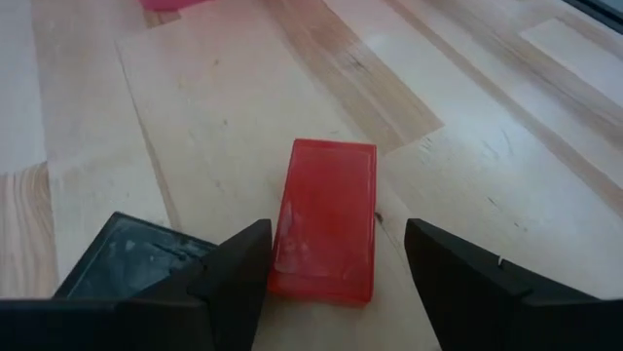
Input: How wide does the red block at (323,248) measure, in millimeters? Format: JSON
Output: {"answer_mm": 29}
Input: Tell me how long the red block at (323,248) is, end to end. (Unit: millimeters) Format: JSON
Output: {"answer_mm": 50}
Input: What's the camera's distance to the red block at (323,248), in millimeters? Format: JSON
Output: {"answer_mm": 92}
